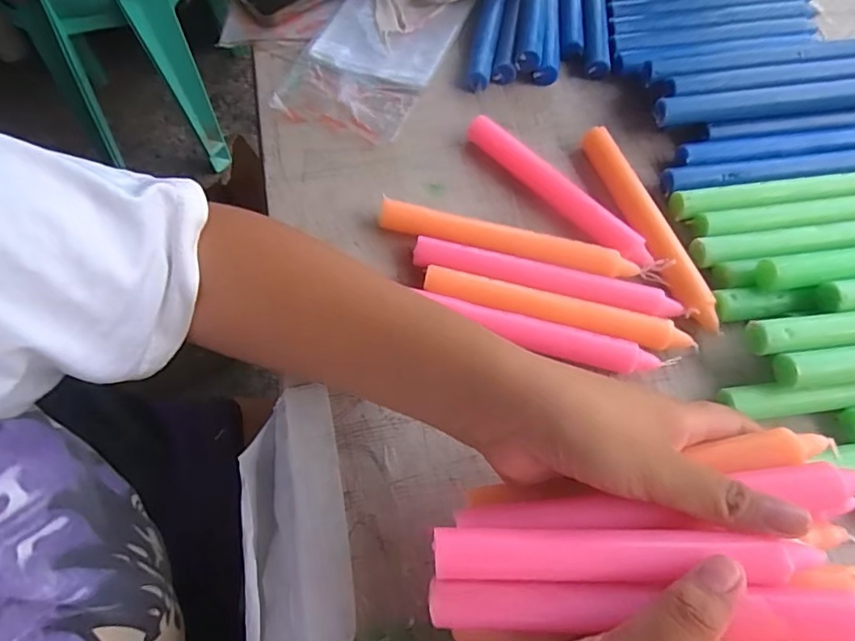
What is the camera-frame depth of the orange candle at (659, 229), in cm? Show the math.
Edges: (588, 128), (716, 331)
Actual size parallel to the image plane ~ 15.6 cm
Size in the image = sqrt((716 - 588)**2 + (331 - 128)**2) = 240 px
Focal length ~ 550 px
Distance = focal length * actual size / size in the image = 550 * 15.6 / 240 = 35.8 cm
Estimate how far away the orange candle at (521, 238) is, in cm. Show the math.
Edges: (378, 212), (639, 270)
Actual size parallel to the image plane ~ 17.4 cm
Size in the image = sqrt((639 - 378)**2 + (270 - 212)**2) = 267 px
Distance = focal length * actual size / size in the image = 550 * 17.4 / 267 = 35.8 cm
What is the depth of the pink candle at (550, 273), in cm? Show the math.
Edges: (413, 250), (683, 307)
Actual size parallel to the image plane ~ 17.4 cm
Size in the image = sqrt((683 - 413)**2 + (307 - 250)**2) = 276 px
Distance = focal length * actual size / size in the image = 550 * 17.4 / 276 = 34.7 cm
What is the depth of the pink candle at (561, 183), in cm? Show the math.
Edges: (471, 121), (650, 265)
Actual size parallel to the image plane ~ 15.7 cm
Size in the image = sqrt((650 - 471)**2 + (265 - 121)**2) = 230 px
Distance = focal length * actual size / size in the image = 550 * 15.7 / 230 = 37.5 cm
